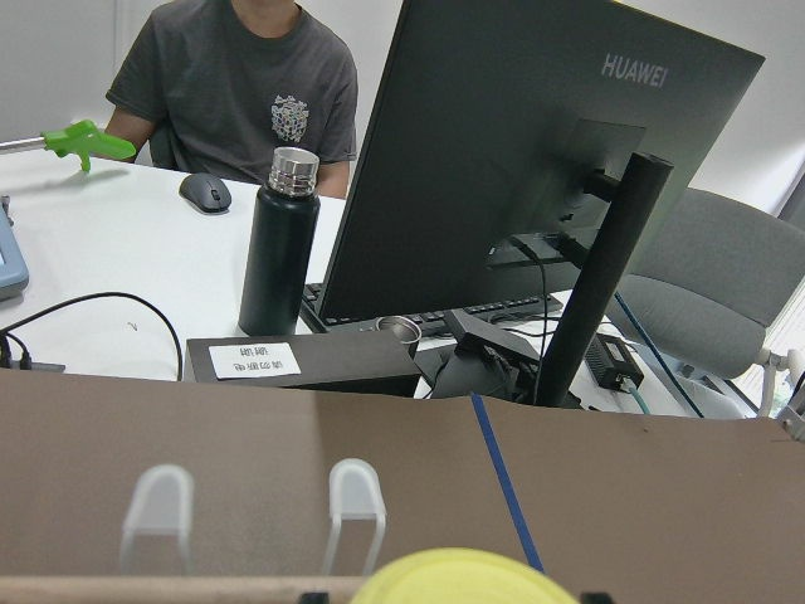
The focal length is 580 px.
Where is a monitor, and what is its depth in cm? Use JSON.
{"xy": [510, 100], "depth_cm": 48.2}
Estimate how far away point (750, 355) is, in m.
1.443
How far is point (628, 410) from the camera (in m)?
0.777
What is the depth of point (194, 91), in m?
1.215
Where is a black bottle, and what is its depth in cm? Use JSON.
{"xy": [286, 206], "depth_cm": 62.1}
